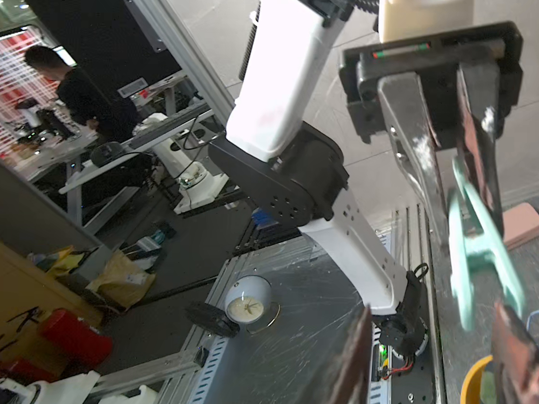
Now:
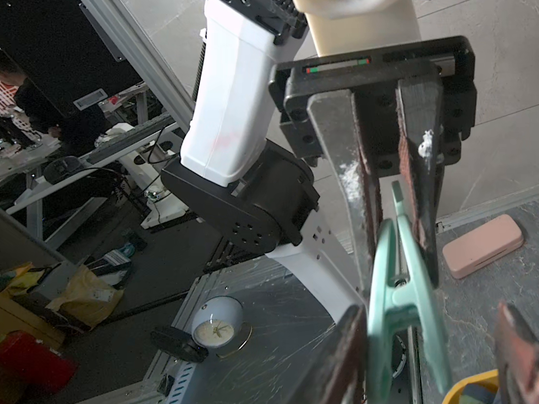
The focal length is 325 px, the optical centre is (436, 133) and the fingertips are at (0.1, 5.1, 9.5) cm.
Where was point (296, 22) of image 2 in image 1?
[346, 5]
